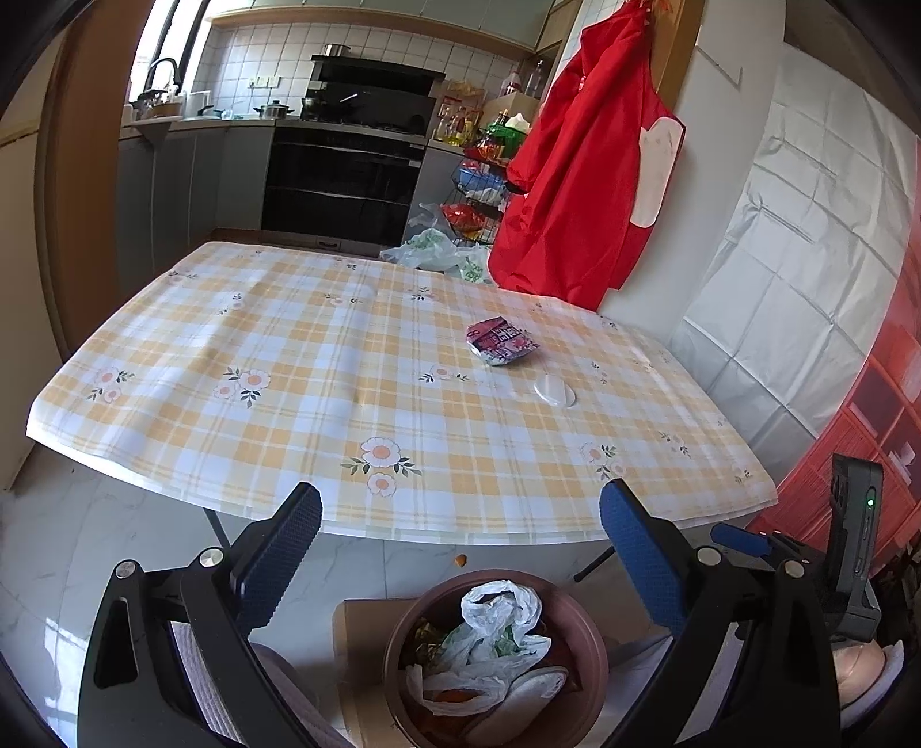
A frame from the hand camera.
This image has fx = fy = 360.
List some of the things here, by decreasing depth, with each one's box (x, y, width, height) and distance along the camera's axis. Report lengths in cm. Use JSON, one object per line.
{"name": "black oven", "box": [262, 121, 163, 136], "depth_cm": 174.8}
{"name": "metal cooking pot", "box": [254, 100, 37, 20], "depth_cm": 156.5}
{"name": "red snack bag", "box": [441, 203, 45, 31], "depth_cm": 146.7}
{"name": "white plastic bag", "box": [380, 228, 111, 55], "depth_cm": 134.5}
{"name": "cardboard box", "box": [479, 92, 61, 36], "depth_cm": 131.3}
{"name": "red apron", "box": [489, 0, 195, 310], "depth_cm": 61.3}
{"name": "purple snack package", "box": [466, 316, 73, 49], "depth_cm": 53.1}
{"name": "white plastic lid", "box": [534, 374, 42, 33], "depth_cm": 50.2}
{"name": "white plastic bag", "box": [406, 581, 145, 135], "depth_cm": 31.6}

